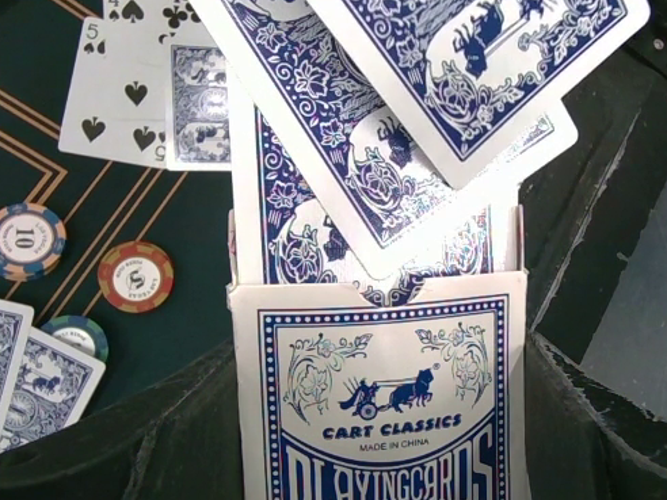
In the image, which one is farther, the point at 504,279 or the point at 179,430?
the point at 504,279

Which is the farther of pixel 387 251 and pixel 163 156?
pixel 163 156

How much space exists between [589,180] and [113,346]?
0.356 m

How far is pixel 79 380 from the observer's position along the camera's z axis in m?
0.345

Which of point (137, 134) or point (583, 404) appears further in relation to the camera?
point (137, 134)

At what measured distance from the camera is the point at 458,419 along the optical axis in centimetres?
8.6

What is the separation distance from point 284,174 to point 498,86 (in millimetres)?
51

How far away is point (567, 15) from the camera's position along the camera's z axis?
122 mm

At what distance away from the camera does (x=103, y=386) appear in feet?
1.209

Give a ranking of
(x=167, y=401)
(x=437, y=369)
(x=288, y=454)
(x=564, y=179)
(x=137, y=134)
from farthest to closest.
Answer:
(x=564, y=179), (x=137, y=134), (x=437, y=369), (x=167, y=401), (x=288, y=454)

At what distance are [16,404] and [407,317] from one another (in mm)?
302

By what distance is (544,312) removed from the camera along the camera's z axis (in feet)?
1.362

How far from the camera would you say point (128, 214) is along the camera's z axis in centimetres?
38.0

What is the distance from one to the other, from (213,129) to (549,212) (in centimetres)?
25.0

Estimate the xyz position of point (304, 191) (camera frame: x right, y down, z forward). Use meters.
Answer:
(-0.006, -0.012, 0.124)

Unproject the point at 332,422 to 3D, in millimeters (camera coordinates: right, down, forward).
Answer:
(0, 26, 88)

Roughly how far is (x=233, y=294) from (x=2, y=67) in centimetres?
33.4

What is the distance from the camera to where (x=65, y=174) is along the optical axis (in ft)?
1.236

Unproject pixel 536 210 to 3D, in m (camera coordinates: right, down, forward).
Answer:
(0.155, -0.030, 0.428)

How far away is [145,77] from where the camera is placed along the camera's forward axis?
1.276 ft

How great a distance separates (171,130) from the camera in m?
0.389

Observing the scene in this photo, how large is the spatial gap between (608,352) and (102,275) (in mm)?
355

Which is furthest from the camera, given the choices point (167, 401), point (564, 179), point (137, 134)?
point (564, 179)
